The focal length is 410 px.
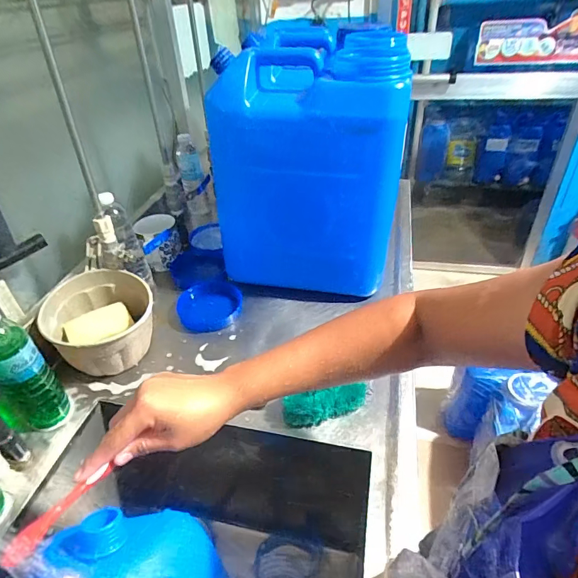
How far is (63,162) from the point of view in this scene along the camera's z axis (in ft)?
3.420

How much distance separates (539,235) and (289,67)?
1908 mm

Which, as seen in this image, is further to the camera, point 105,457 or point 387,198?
point 387,198

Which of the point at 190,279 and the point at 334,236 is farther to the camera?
the point at 190,279

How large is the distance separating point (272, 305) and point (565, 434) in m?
0.597

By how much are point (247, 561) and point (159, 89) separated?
113.8 cm

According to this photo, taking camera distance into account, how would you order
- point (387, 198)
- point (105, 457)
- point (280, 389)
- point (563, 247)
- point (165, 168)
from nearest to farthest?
point (105, 457)
point (280, 389)
point (387, 198)
point (165, 168)
point (563, 247)

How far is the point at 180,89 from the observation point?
112.5cm

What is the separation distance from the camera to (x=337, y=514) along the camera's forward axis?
753 millimetres

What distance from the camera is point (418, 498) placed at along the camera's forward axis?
1.447 m

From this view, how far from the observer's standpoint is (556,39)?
1.582m

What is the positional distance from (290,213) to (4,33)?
0.715 meters

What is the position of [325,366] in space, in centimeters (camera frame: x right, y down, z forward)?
(3.6, 7.6, 40.6)

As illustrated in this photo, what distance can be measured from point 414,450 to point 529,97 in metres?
1.695

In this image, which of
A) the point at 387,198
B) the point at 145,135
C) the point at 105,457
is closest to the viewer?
the point at 105,457

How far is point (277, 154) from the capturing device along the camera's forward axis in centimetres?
64.4

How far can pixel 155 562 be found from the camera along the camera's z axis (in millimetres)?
342

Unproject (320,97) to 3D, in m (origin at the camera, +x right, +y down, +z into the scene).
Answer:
(0.047, -0.281, 0.603)

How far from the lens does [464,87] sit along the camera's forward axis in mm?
1685

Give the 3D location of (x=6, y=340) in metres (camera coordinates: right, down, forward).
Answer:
(-0.361, 0.066, 0.524)

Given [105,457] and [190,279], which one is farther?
[190,279]

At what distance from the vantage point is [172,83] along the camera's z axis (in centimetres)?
110.8

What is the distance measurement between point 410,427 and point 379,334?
1253 millimetres
